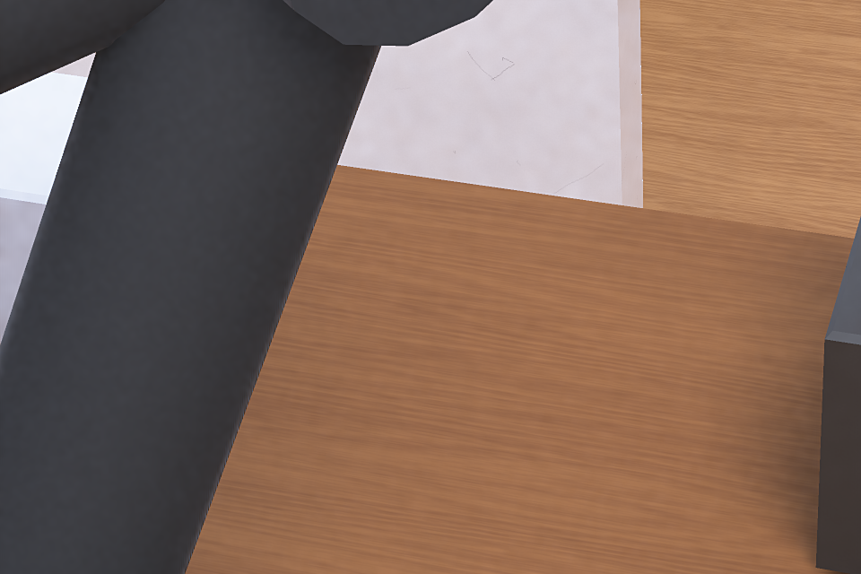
How far is it from the surface at x=53, y=178 over to the surface at x=0, y=324?
[A] 3.0 centimetres [B] 6.5 centimetres

[B] 6.5 centimetres

Which lies at a shorter distance from the camera: the surface at x=563, y=273 or the surface at x=219, y=85?
[A] the surface at x=563, y=273 [B] the surface at x=219, y=85

[B] the surface at x=219, y=85

Tell me the distance from the viewpoint to the surface at x=0, y=324.
[A] 49.1 centimetres [B] 101.0 centimetres [C] 11.6 centimetres [D] 23.8 centimetres

[B] 101.0 centimetres

